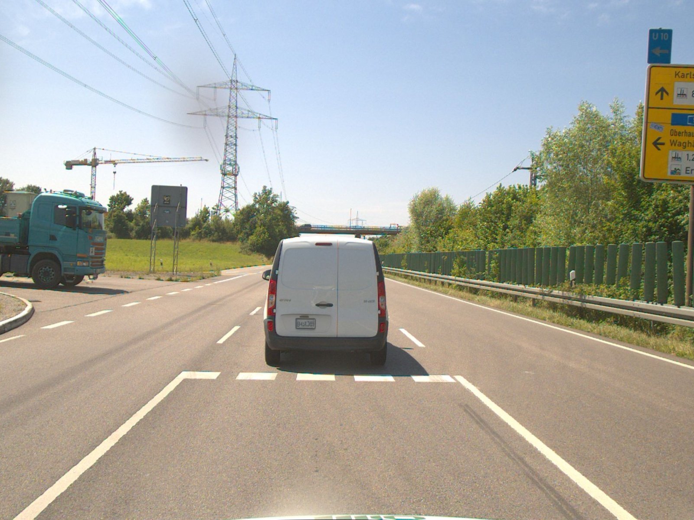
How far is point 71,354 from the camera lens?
10617 mm

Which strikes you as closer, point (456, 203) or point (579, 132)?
point (579, 132)

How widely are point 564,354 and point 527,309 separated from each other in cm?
958

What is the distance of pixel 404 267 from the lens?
53001 mm

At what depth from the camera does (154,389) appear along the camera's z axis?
26.3 feet

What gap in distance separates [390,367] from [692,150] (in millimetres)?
9978

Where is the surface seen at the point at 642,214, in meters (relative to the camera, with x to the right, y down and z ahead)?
(8.67, -1.28, 20.76)

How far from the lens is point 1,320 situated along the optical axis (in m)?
14.3

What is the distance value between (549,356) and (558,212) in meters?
16.8

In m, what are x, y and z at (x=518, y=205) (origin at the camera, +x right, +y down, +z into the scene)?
(8.24, -2.51, 33.79)

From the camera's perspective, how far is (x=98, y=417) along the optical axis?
6.48m

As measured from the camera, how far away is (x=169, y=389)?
7.97 meters

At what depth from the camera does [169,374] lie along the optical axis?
9048 mm

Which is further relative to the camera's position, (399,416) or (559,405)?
(559,405)

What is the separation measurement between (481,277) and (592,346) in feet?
56.0

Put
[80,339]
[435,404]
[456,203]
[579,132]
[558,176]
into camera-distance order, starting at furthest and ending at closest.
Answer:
[456,203] > [558,176] > [579,132] > [80,339] > [435,404]

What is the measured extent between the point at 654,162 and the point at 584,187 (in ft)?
33.5

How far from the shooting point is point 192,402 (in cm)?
723

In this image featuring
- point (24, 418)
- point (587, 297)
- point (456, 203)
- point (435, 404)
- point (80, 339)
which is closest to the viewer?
point (24, 418)

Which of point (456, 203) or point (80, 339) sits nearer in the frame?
point (80, 339)

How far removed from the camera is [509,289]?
24.5 metres

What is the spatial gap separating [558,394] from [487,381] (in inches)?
42.6

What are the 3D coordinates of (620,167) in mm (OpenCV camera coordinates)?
(8383, -2712, 21646)
